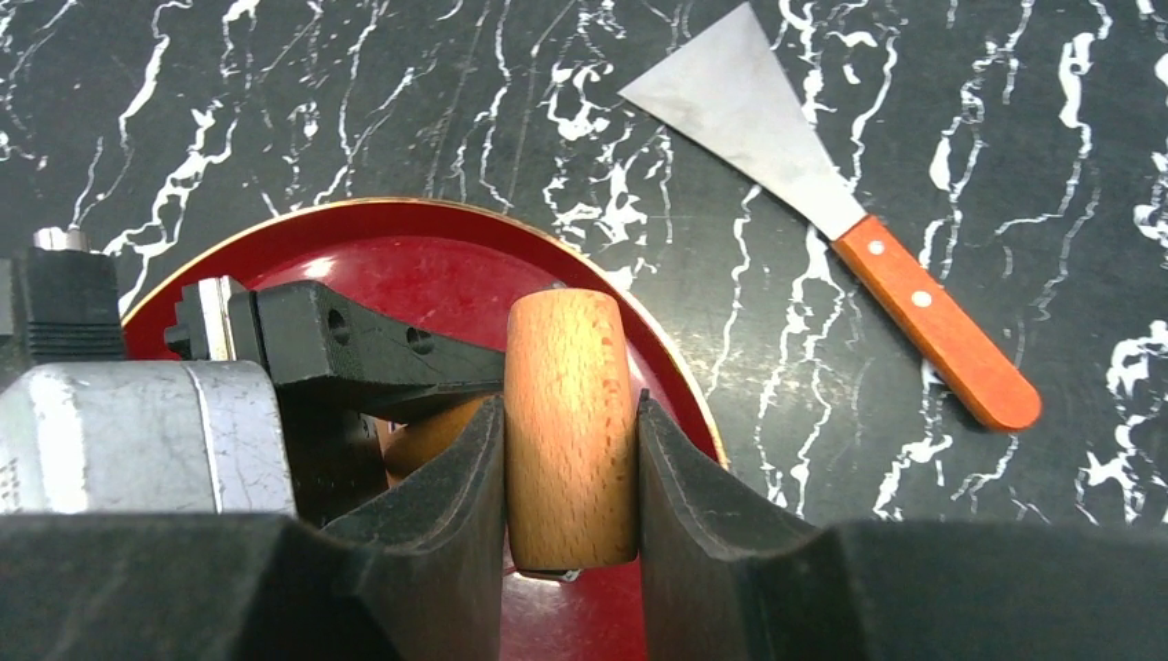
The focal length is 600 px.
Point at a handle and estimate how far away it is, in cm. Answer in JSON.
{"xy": [986, 382], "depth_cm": 26.1}
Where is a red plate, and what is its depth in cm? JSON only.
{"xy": [435, 262], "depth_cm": 28.6}
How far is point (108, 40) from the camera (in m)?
0.314
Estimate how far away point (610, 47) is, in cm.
30.6
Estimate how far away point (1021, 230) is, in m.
0.287
